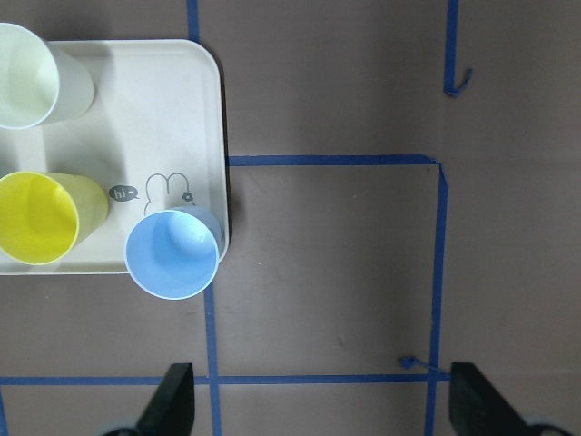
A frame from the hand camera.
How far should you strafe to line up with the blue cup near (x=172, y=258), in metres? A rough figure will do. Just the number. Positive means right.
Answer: -0.13
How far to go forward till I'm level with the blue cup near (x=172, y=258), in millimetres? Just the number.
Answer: 250
